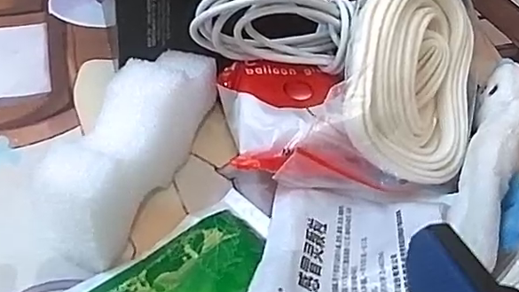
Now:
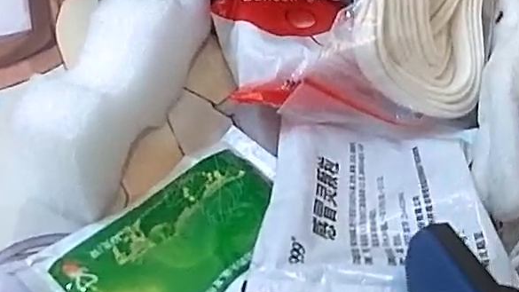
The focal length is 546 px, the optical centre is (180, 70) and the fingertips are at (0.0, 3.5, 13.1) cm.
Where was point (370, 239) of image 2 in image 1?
[350, 291]
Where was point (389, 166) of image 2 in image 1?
[372, 227]
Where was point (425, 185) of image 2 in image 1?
[403, 245]
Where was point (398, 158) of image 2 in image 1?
[382, 220]
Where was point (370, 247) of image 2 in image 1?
out of view
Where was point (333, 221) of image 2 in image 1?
[317, 275]
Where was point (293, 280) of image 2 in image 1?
out of view
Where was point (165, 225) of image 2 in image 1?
[167, 276]
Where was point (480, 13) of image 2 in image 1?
[466, 87]
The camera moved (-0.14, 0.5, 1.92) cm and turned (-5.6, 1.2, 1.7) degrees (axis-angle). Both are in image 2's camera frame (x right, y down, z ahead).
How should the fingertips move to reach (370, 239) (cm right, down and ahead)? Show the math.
Match in image 1: (350, 291)
Lens distortion: too large to triangulate
Depth ≈ 13.2 cm
Right of the camera ≈ 5.0 cm
Down from the camera ≈ 4.4 cm
From the fingertips = (right, down, depth) − fingertips = (5.0, 4.4, 13.2) − (0.0, 3.5, 13.1) = (5.0, 0.9, 0.1) cm
Would closing now pinch that exact spot? no
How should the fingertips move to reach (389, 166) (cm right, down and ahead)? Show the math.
Match in image 1: (372, 227)
Lens distortion: too large to triangulate
Depth ≈ 16.0 cm
Right of the camera ≈ 6.5 cm
Down from the camera ≈ 3.0 cm
From the fingertips = (right, down, depth) − fingertips = (6.5, 3.0, 16.0) − (0.0, 3.5, 13.1) = (6.5, -0.5, 2.9) cm
Would closing now pinch that exact spot? no
